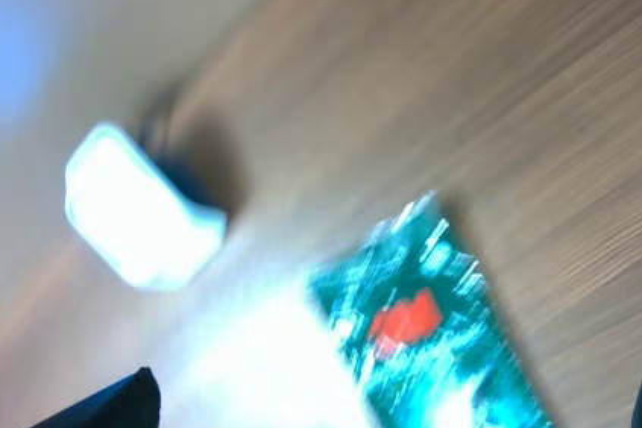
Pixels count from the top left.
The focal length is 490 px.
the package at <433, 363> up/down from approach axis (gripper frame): 19.9 centimetres down
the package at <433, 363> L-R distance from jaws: 2.8 centimetres to the right
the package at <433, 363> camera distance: 39.6 centimetres
